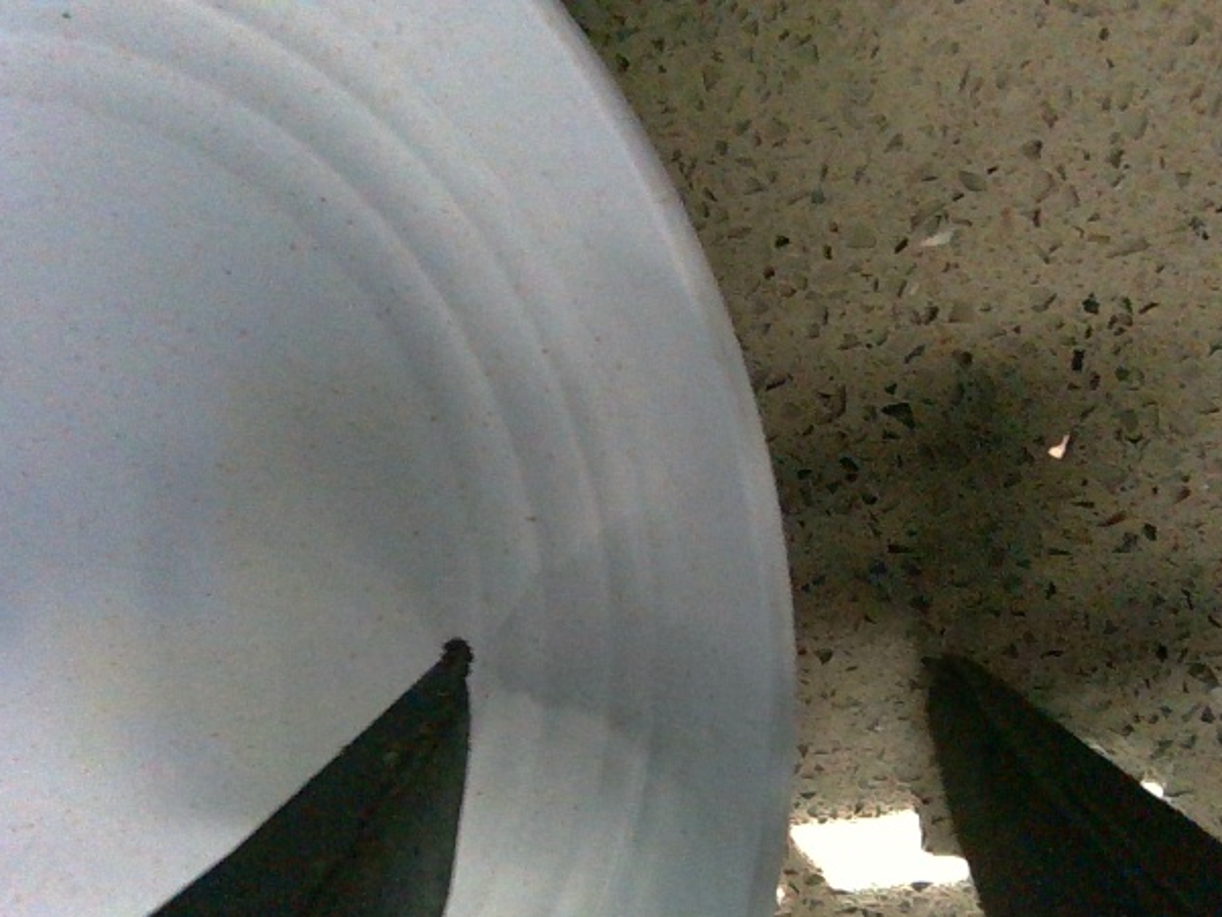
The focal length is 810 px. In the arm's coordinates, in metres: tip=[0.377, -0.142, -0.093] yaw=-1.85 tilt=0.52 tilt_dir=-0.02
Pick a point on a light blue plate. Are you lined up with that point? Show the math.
Light blue plate: at (283, 407)
Where the gripper would land: (690, 679)
Offset right in the image ~ -0.056 m
Offset up in the image ~ 0.034 m
Image right, in the arm's axes = (cos(yaw), sin(yaw)) = (cos(-1.85), sin(-1.85)) = (-0.276, -0.961)
Image up, in the arm's axes = (-sin(yaw), cos(yaw)) = (0.961, -0.276)
Move = offset right * image right + offset up * image up = -0.056 * (-0.276, -0.961) + 0.034 * (0.961, -0.276) = (0.048, 0.044) m
New position = tip + move = (0.377, -0.142) + (0.048, 0.044) = (0.425, -0.098) m
Distance to move = sqrt(0.048**2 + 0.044**2) = 0.065 m
Lined up (within 0.02 m)? 0.065 >= 0.02, so no
